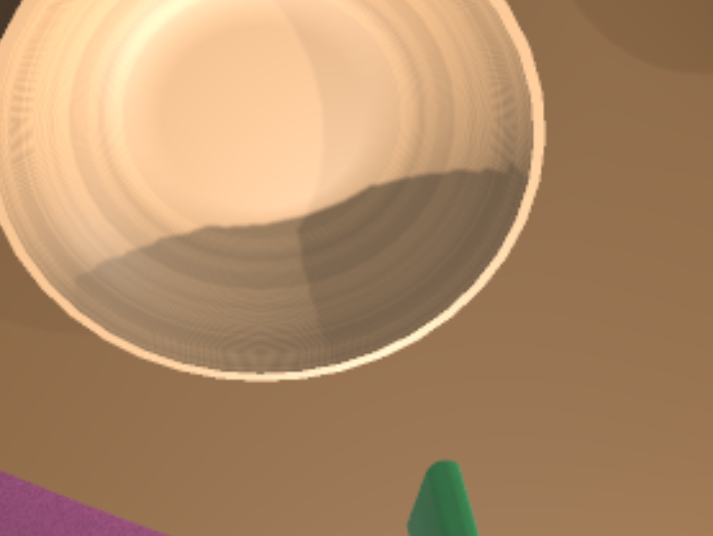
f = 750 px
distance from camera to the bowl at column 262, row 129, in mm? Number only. 202
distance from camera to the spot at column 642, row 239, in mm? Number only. 247
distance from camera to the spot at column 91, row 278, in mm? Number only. 201
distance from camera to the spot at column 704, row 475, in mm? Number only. 339
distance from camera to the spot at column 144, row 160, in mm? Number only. 203
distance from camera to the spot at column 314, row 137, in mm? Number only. 206
